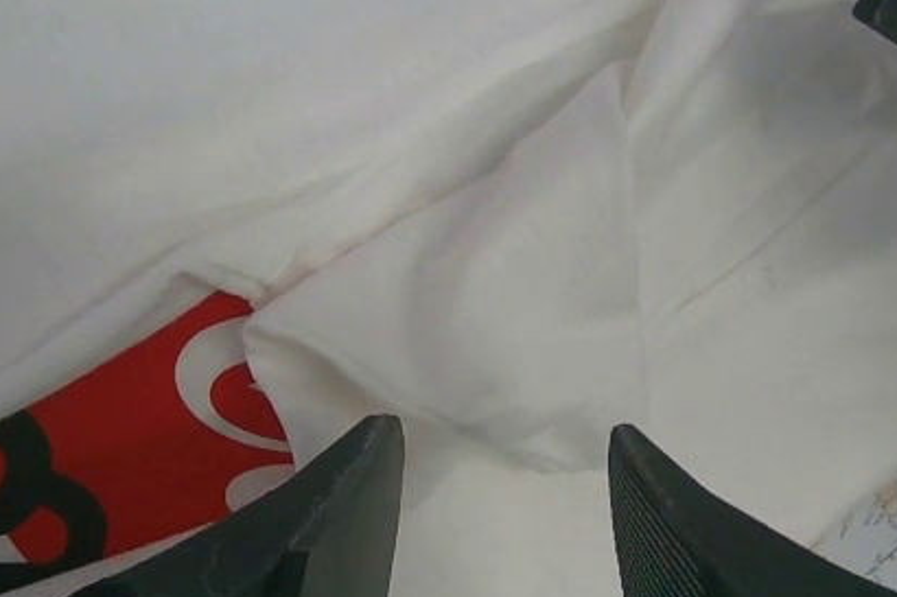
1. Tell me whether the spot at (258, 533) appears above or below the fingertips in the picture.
below
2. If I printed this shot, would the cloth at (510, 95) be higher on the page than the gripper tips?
yes
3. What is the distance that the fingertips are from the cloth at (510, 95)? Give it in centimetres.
9.5
